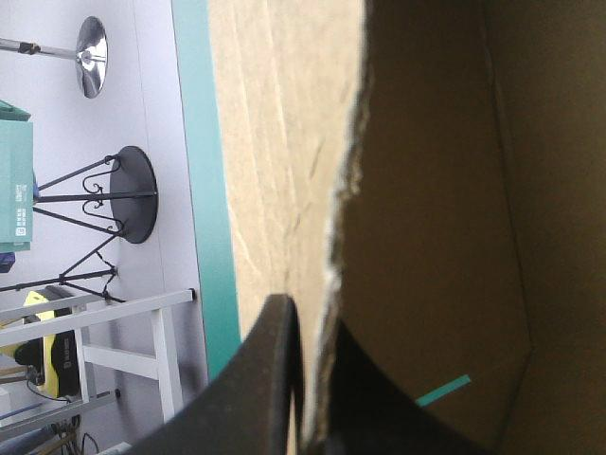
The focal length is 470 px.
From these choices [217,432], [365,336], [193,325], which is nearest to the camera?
[217,432]

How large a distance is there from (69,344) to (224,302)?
2.166 m

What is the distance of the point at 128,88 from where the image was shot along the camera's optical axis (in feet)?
6.337

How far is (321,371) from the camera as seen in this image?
8.0 cm

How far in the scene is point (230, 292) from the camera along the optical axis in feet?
1.442

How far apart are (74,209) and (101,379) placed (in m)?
0.825

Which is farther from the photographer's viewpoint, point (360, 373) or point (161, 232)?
point (161, 232)

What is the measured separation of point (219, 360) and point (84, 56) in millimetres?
2117

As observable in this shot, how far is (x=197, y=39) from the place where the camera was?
1.459 feet

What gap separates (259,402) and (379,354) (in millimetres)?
112

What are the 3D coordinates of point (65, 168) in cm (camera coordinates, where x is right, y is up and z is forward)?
(-117.8, 18.2, 238.6)

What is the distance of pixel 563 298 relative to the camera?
226 millimetres

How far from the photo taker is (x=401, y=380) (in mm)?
181

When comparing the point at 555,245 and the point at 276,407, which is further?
the point at 555,245

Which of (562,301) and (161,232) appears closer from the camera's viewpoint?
(562,301)

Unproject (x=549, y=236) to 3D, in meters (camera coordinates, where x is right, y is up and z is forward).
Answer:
(0.120, -0.016, 0.227)

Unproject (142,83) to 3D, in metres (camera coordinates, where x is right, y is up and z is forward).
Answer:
(-0.615, 0.473, 1.850)

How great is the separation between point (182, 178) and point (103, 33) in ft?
2.744

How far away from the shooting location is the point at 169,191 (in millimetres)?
1778

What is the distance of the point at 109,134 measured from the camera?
2.074 m

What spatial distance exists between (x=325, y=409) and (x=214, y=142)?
387mm

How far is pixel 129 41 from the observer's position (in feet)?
6.220

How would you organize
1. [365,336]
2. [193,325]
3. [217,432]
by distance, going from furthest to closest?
[193,325] > [365,336] > [217,432]
